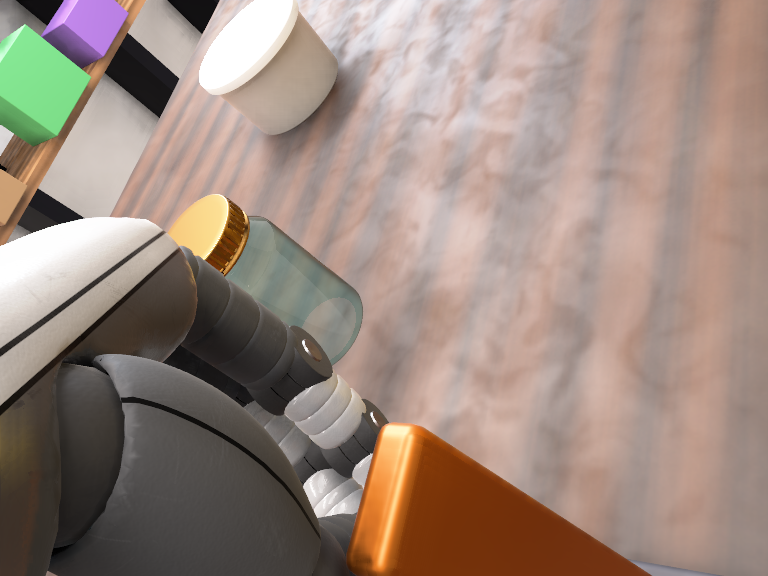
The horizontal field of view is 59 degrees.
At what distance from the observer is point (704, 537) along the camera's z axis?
0.26 metres

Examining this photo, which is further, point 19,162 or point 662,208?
point 19,162

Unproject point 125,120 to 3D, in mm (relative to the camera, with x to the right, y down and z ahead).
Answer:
(-930, -602, 2423)

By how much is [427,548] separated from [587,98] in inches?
14.52

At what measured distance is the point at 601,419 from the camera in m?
0.31

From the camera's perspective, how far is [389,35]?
0.61 meters

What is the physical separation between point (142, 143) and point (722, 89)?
2.40 m

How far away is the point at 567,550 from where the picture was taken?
6.03 inches

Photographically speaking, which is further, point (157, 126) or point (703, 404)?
point (157, 126)

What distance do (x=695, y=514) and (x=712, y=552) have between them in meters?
0.01

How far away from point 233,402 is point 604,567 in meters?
0.12

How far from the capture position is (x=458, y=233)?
1.407 ft

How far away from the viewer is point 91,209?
7.539 feet

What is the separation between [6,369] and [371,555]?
61mm

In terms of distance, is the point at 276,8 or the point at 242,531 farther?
the point at 276,8

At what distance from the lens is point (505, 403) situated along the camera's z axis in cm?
34.7

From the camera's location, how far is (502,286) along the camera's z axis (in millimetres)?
386

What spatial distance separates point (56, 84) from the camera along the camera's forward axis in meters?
1.78

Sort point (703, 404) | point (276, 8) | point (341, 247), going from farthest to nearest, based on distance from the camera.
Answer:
point (276, 8) → point (341, 247) → point (703, 404)

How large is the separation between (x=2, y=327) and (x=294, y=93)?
1.813 feet

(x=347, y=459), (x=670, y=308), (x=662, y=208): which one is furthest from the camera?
(x=662, y=208)

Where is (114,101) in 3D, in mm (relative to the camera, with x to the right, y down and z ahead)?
(-958, -663, 2395)

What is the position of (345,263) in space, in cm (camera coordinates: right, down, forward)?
(-2.7, -1.8, 48.1)
